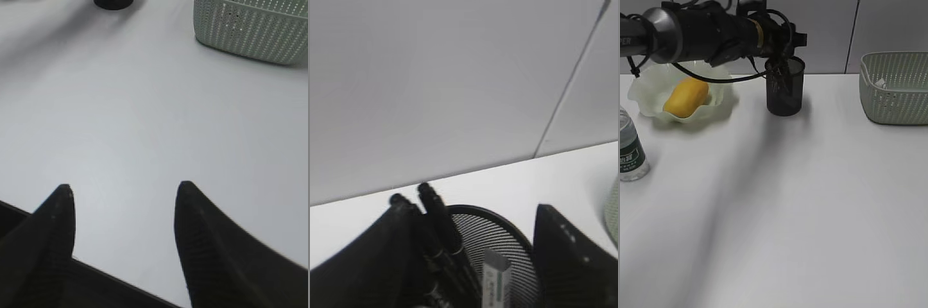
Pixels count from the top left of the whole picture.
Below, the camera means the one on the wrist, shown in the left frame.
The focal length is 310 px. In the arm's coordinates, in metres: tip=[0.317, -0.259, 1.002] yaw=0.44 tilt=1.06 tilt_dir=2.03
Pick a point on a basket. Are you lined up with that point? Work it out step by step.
Basket: pixel (262, 22)
Spot straight below the gripper: (131, 305)
Gap right in the picture: about 0.182 m
Gap up in the picture: about 0.326 m
Picture right, in the arm's axes = (cos(yaw), sin(yaw)) = (cos(0.44), sin(0.44)) = (0.905, 0.426)
Picture up, in the arm's axes = (-sin(yaw), cos(yaw)) = (-0.426, 0.905)
Move = gap right * picture right + gap up * picture up = 0.182 * (0.905, 0.426) + 0.326 * (-0.426, 0.905) = (0.026, 0.373) m
Goal = tip + move = (0.317, -0.259) + (0.026, 0.373) = (0.343, 0.114) m
Distance to move = sqrt(0.026^2 + 0.373^2) = 0.374 m
Lined up (within 0.02 m)? 0.374 >= 0.02, so no
